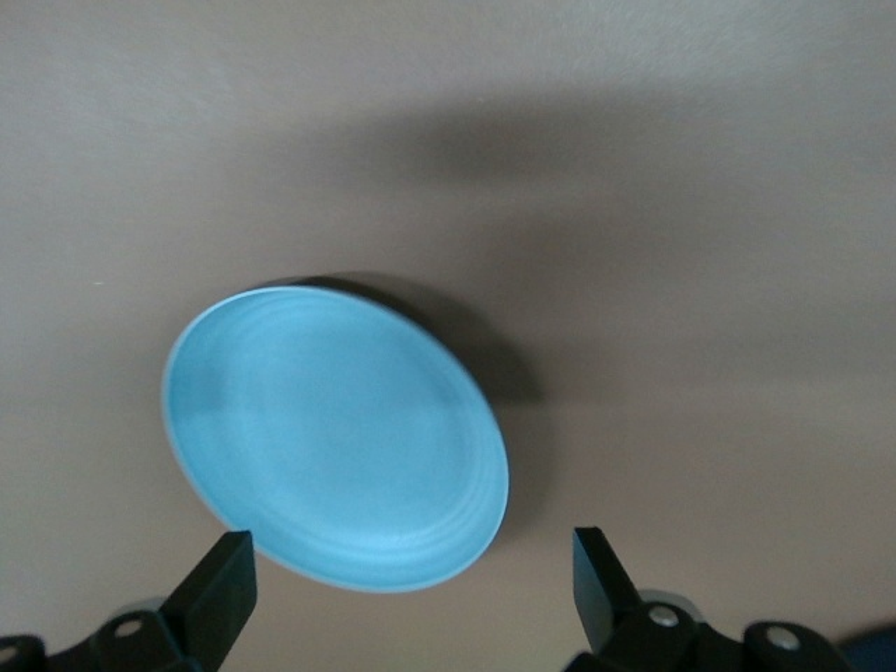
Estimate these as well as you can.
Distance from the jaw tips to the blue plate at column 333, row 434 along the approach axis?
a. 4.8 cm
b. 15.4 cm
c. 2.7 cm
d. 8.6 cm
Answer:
b
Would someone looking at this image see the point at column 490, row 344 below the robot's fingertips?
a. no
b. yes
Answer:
a
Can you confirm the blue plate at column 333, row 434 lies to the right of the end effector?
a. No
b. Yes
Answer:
a
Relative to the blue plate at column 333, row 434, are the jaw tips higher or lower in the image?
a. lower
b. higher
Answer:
a
